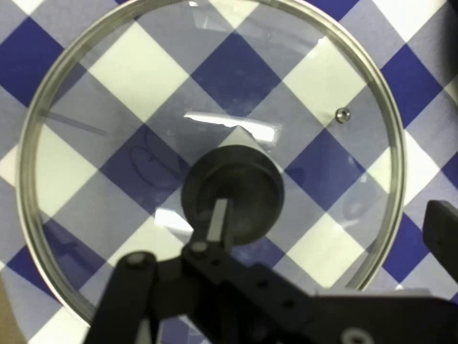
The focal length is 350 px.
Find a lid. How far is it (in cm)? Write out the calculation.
Pixel: (187, 78)
Opposite edges: (18, 172), (401, 125)
Size in the image = √((401 - 18)² + (172 - 125)²) = 386 px
Actual size ≈ 25.3 cm
Distance = focal length · actual size / size in the image = 350 · 25.3 / 386 = 22.9 cm
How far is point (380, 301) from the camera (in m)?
0.10
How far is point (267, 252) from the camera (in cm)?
25.5
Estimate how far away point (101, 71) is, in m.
0.22
